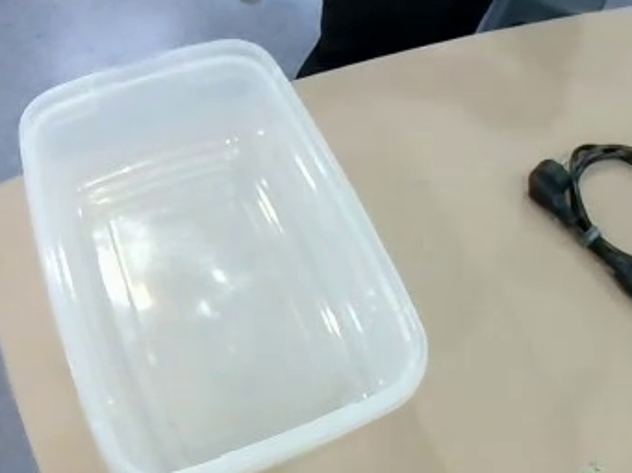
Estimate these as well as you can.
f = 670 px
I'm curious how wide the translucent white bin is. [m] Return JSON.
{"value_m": 0.212}

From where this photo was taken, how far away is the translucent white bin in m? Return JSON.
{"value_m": 0.515}

